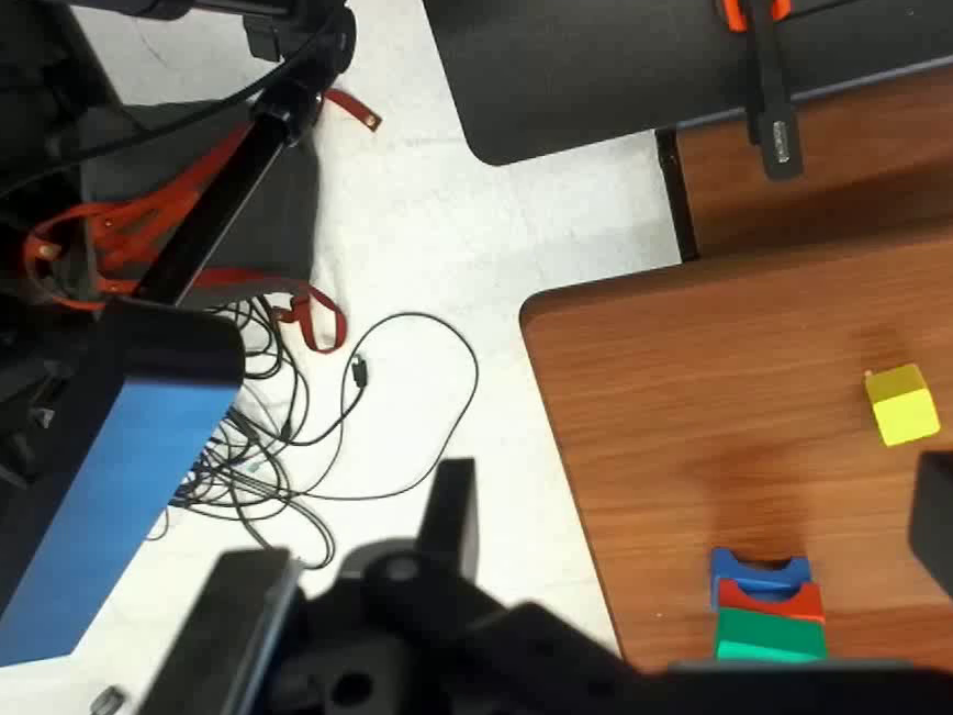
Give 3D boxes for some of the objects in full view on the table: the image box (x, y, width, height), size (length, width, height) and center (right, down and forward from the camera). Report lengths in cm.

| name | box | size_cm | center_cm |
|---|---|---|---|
| red arch block | [718, 579, 108, 45] | [5.8, 1.0, 5.7] | [18.6, 14.3, 49.0] |
| blue arch block | [710, 548, 104, 62] | [6.3, 2.5, 3.2] | [18.4, 13.9, 50.3] |

